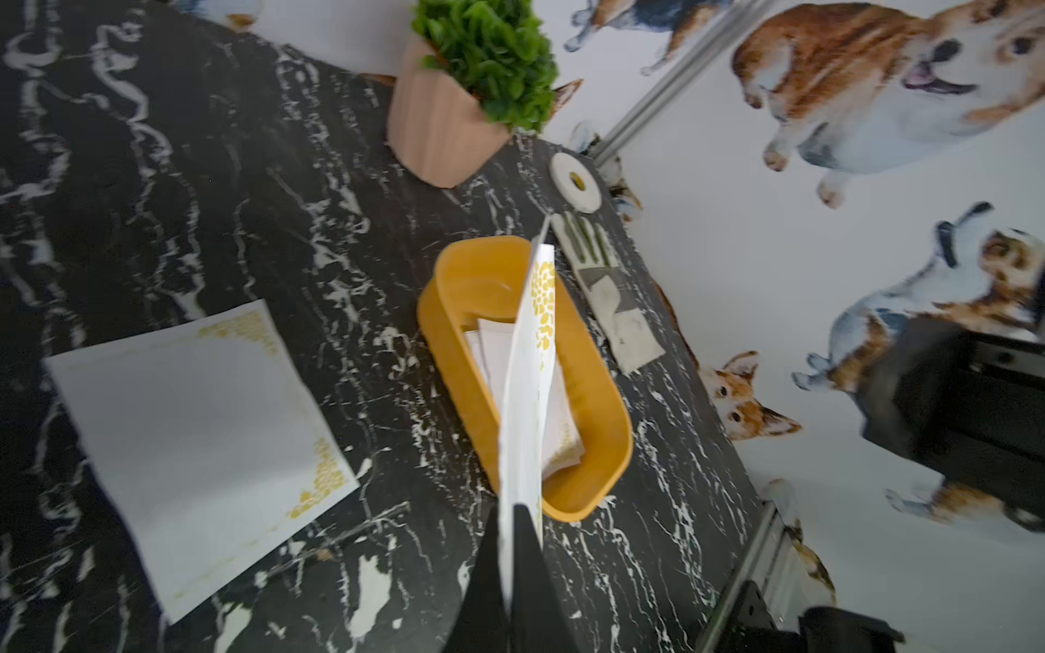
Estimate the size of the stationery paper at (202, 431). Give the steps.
True size: about 14.0 cm
Edge pixels: (153, 332), (264, 554)
Size in pixels = sqrt((264 - 153)^2 + (554 - 332)^2) = 248 px
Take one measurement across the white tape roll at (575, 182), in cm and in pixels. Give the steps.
True size: about 11.9 cm
Edge pixels: (553, 155), (597, 209)
Size in pixels = sqrt((597 - 553)^2 + (209 - 155)^2) = 70 px
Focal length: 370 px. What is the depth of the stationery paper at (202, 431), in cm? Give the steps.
Distance from the camera = focal length * true size / size in pixels = 370 * 14.0 / 248 = 20.9 cm
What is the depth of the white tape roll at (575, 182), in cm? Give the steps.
Distance from the camera = focal length * true size / size in pixels = 370 * 11.9 / 70 = 62.9 cm
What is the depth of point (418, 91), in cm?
34.3
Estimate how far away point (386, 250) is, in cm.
35.5
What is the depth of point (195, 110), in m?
0.294
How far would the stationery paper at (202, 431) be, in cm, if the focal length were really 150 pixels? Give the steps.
Distance from the camera = focal length * true size / size in pixels = 150 * 14.0 / 248 = 8.5 cm
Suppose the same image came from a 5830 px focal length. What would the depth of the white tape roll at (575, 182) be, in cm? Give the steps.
Distance from the camera = focal length * true size / size in pixels = 5830 * 11.9 / 70 = 991.1 cm
